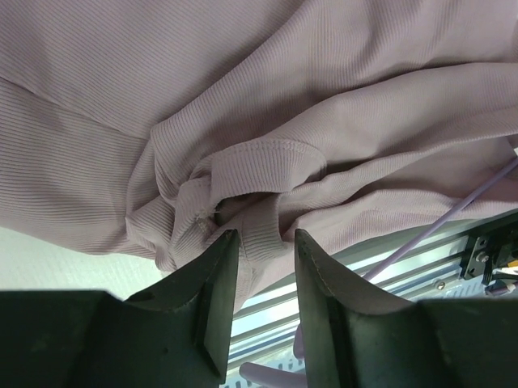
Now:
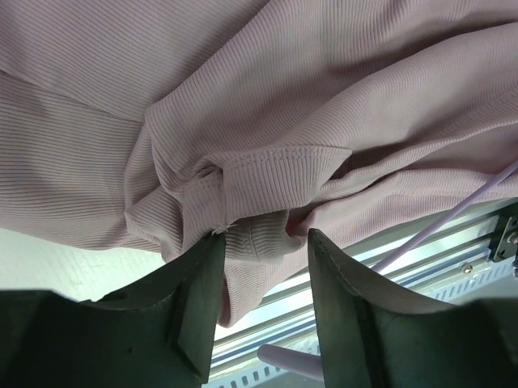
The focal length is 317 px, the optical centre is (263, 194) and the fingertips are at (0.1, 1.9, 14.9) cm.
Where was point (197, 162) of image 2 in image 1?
[192, 172]
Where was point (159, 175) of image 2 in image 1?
[159, 184]
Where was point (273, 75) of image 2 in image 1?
[264, 102]
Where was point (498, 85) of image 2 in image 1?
[455, 114]
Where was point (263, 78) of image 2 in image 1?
[255, 104]
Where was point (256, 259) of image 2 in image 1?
[245, 262]
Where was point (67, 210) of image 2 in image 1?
[74, 216]
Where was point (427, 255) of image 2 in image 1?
[404, 270]
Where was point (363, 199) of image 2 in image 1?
[341, 211]
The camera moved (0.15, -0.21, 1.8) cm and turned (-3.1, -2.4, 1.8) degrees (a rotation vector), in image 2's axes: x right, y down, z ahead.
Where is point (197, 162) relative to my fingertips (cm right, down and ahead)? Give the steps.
Match in image 1: (192, 172)
Lens distortion: small
Corrected for the turn = (192, 172) rotated by (3.1, 2.4, -1.8) degrees = (205, 157)
Disparity in x = 205 - 197 = 8 px, too small to triangulate
Depth by eye: about 13.6 cm
Right of the camera = (x - centre x) * depth / focal length = (197 - 263) * 13.6 / 317 = -2.8 cm
Down from the camera = (y - centre y) * depth / focal length = (162 - 194) * 13.6 / 317 = -1.4 cm
From the fingertips = (right, down, depth) - fingertips = (-2.8, -1.4, 13.6) - (0.1, 1.9, 14.9) = (-2.9, -3.3, -1.3) cm
Between the fingers? no
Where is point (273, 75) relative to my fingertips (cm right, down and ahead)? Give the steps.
Match in image 1: (264, 102)
Lens distortion: small
Corrected for the turn = (264, 102) rotated by (3.1, 2.4, -1.8) degrees = (274, 83)
Disparity in y = 83 - 75 = 8 px, too small to triangulate
Depth by eye: about 13.8 cm
Right of the camera = (x - centre x) * depth / focal length = (273 - 263) * 13.8 / 317 = 0.4 cm
Down from the camera = (y - centre y) * depth / focal length = (75 - 194) * 13.8 / 317 = -5.2 cm
From the fingertips = (right, down, depth) - fingertips = (0.4, -5.2, 13.8) - (0.1, 1.9, 14.9) = (0.3, -7.1, -1.1) cm
Between the fingers? no
